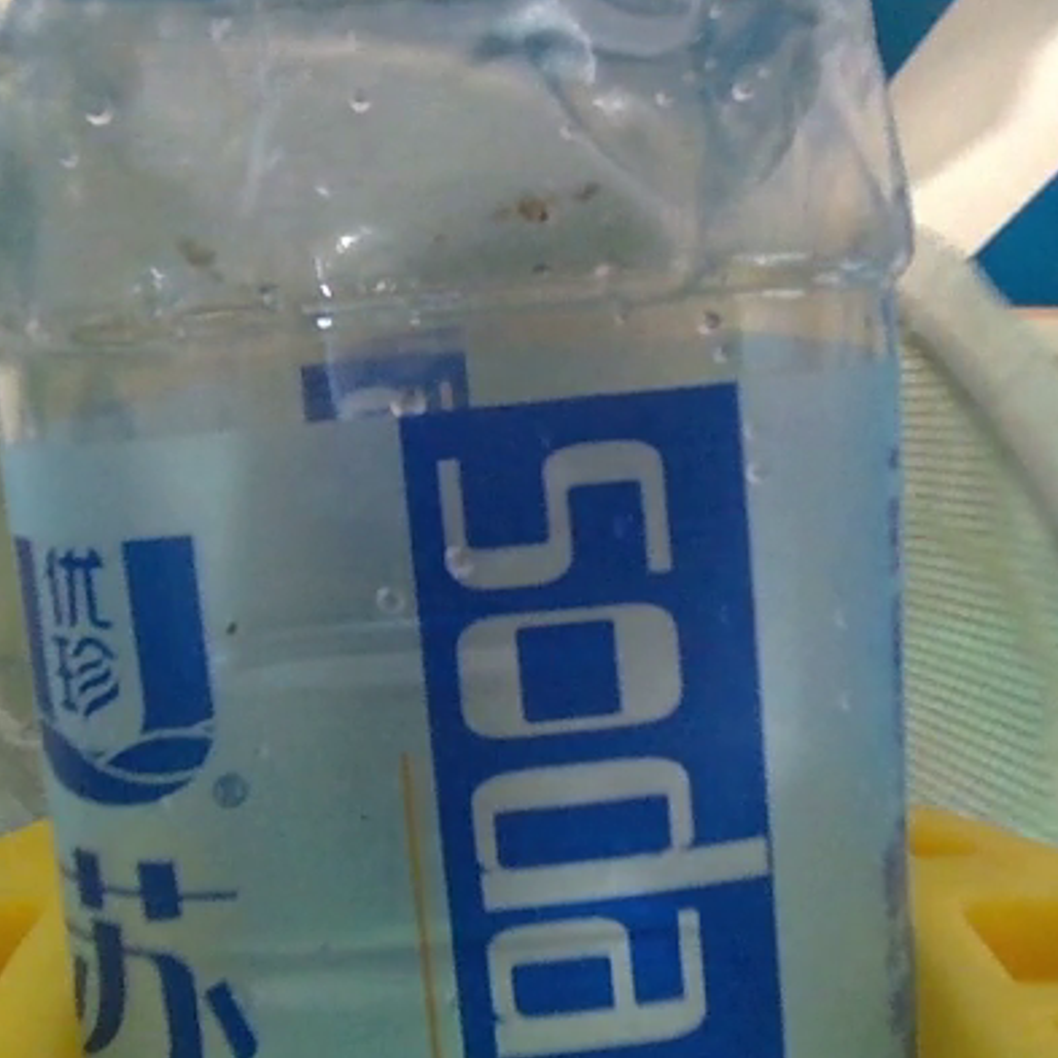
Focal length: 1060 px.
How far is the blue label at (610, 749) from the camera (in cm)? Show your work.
Physical size ≈ 1.7 cm
Edge pixels: (434, 766), (761, 736)
Size in pixels = √((761 - 434)² + (766 - 736)²) = 328 px
Distance from the camera = focal length × physical size / size in pixels = 1060 × 1.7 / 328 = 5.5 cm
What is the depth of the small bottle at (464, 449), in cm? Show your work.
Physical size ≈ 5.3 cm
Edge pixels: (4, 451), (895, 448)
Size in pixels = √((895 - 4)² + (451 - 448)²) = 891 px
Distance from the camera = focal length × physical size / size in pixels = 1060 × 5.3 / 891 = 6.3 cm
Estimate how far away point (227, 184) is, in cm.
6.1
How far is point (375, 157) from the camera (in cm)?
6.0
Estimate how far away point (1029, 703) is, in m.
0.210
